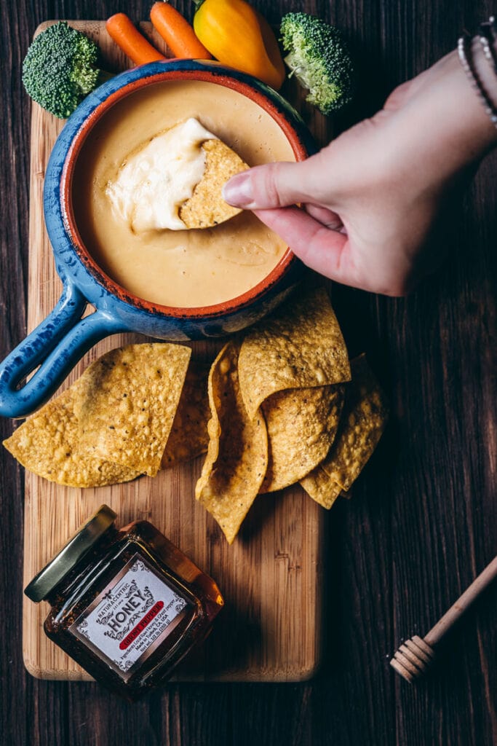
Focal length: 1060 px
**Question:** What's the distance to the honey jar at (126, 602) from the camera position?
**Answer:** 54.6 cm or so.

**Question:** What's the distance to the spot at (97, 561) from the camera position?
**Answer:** 55.3 cm or so.

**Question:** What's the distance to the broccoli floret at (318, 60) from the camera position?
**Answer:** 55.8 cm or so.

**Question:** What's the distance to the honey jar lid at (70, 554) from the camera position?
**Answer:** 54.3 cm or so.

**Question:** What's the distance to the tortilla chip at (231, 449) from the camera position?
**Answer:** 57.2 cm or so.

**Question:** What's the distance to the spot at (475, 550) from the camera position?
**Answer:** 61.2 cm or so.

